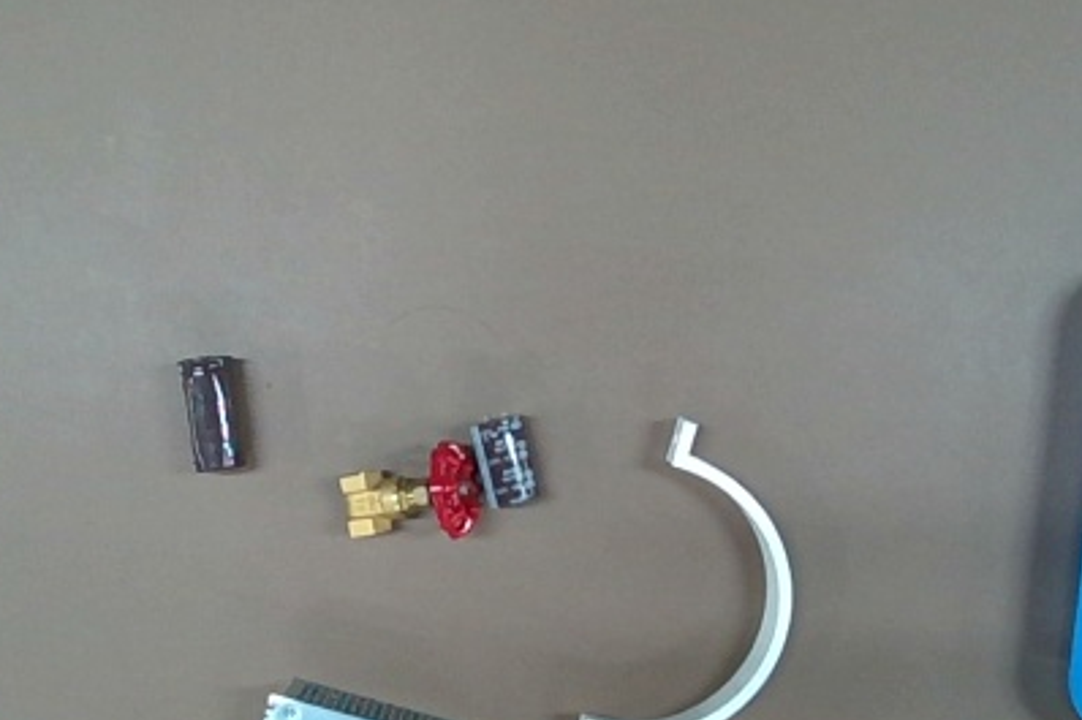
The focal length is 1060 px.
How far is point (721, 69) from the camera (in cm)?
57.8
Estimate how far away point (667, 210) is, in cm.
58.3
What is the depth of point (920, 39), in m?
0.576
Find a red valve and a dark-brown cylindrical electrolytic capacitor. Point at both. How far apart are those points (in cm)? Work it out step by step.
Red valve: pixel (455, 490), depth ≈ 55.3 cm
Dark-brown cylindrical electrolytic capacitor: pixel (213, 376), depth ≈ 56.6 cm
Difference in the image plane ≈ 14.4 cm
Depth difference = 56.6 - 55.3 = 1.3 cm
Distance = √(difference in the image plane² + depth difference²) = √(14.4² + 1.3²) = 14.5 cm
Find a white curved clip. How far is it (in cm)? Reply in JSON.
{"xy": [727, 702], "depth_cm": 57.6}
